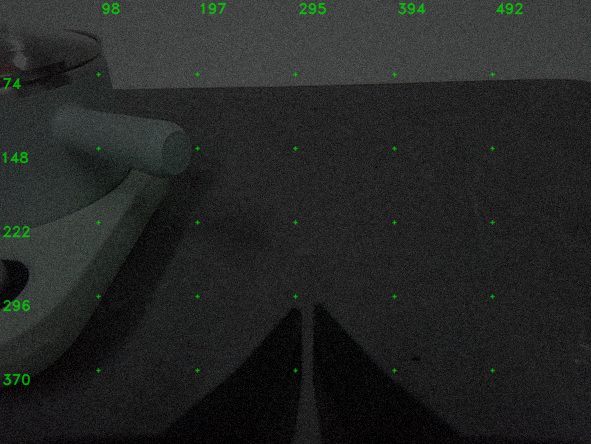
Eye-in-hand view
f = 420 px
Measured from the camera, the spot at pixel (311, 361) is 25.1 cm away.
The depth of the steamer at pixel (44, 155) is 26.2 cm.
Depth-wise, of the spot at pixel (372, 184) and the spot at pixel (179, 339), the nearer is the spot at pixel (179, 339).
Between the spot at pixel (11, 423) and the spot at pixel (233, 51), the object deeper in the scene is the spot at pixel (233, 51).
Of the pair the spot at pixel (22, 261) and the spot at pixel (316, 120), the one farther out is the spot at pixel (316, 120).
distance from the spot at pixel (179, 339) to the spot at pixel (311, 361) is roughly 8.4 cm
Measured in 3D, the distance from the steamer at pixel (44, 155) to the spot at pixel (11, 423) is 15.1 cm.
